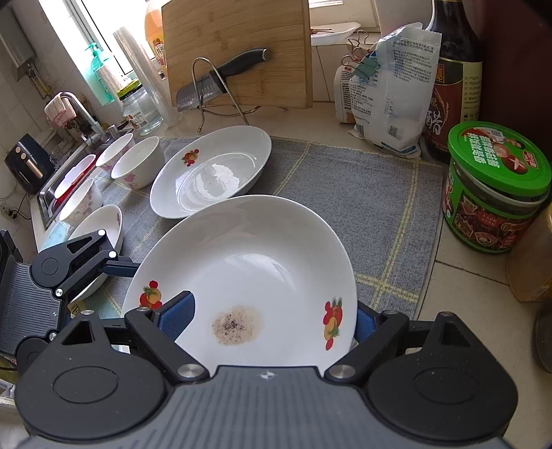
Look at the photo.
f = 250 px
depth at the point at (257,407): 45 millimeters
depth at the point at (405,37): 158 millimeters
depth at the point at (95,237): 198 millimeters
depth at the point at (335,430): 38 millimeters
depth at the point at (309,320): 136 millimeters
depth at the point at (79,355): 51 millimeters
